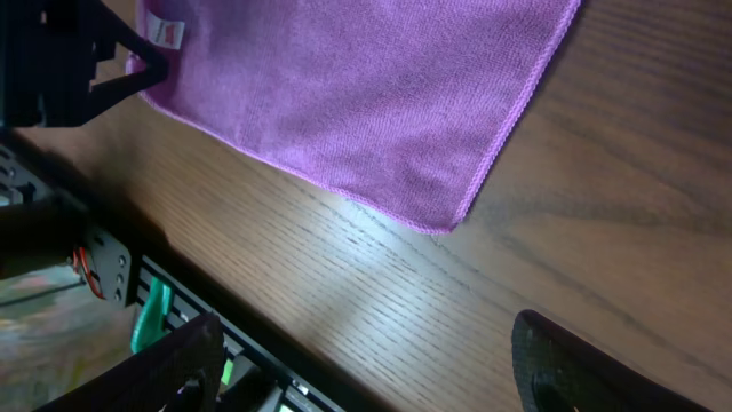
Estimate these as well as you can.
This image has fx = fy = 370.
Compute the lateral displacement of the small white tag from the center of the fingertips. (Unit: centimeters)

Left 14.7 centimeters

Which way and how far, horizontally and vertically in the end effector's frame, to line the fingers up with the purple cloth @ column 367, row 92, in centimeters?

Right 0.2 centimeters / up 4.0 centimeters

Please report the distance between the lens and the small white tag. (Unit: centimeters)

~26.9 centimeters

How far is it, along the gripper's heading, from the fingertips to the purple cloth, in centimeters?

~15.6 centimeters

